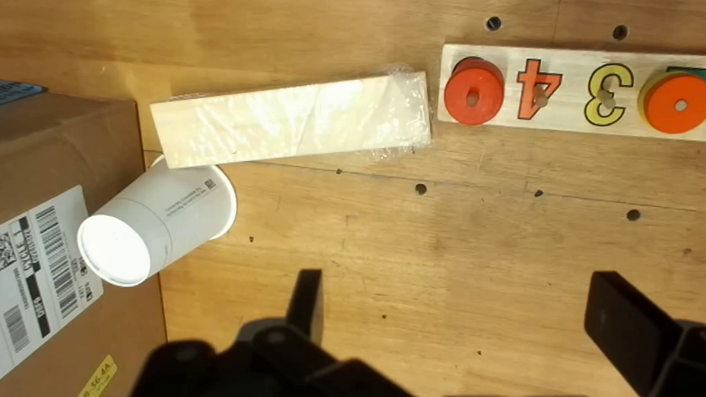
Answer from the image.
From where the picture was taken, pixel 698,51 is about 317 mm away.
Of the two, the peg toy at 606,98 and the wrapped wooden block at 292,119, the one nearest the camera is the peg toy.
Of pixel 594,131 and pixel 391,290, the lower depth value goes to pixel 594,131.
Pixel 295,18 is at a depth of 376 mm.
